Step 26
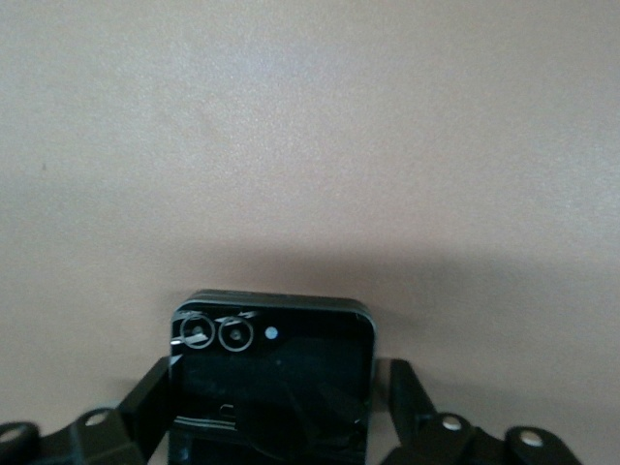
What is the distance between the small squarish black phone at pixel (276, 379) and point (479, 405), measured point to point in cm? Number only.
8.1
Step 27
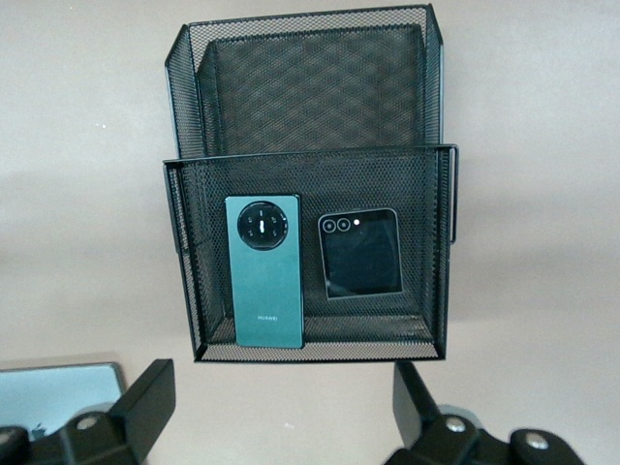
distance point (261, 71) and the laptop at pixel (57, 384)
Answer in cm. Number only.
54.9
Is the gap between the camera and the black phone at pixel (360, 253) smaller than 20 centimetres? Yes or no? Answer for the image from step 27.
no
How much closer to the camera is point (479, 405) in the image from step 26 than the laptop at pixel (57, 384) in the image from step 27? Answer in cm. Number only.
42.1
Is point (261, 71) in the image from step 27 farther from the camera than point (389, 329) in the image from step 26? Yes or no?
yes
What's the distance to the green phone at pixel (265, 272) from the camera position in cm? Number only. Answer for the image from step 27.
36.0
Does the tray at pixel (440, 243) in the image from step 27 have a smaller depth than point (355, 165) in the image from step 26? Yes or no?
no
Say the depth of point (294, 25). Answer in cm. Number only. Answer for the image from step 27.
42.4
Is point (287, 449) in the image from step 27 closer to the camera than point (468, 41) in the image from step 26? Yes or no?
no
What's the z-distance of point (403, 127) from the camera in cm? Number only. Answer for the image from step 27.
44.8
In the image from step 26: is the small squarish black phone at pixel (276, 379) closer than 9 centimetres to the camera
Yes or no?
no
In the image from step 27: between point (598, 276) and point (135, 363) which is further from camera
point (135, 363)
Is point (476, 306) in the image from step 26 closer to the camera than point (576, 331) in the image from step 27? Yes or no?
yes
